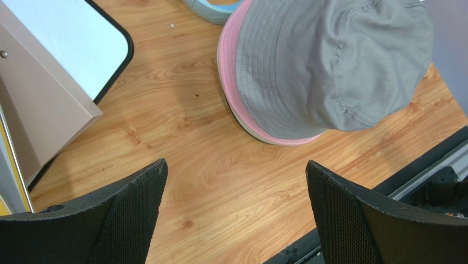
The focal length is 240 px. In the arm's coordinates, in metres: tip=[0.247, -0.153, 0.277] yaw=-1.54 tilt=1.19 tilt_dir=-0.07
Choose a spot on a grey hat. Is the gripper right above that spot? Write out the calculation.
Grey hat: pixel (329, 60)
Going straight down, the gripper lands at: (197, 191)
Gap right in the picture ≈ 0.094 m
Gap up in the picture ≈ 0.107 m
Picture right, in the arm's axes = (cos(yaw), sin(yaw)) = (cos(-1.54), sin(-1.54)) = (0.031, -1.000)
Picture up, in the arm's axes = (-sin(yaw), cos(yaw)) = (1.000, 0.031)
Move = gap right · picture right + gap up · picture up = 0.094 · (0.031, -1.000) + 0.107 · (1.000, 0.031) = (0.110, -0.091) m
Target = tip + move = (0.247, -0.153) + (0.110, -0.091) = (0.357, -0.244) m
Length of the move = √(0.110² + (-0.091)²) = 0.143 m
Lined up (within 0.02 m)? 0.143 ≥ 0.02, so no
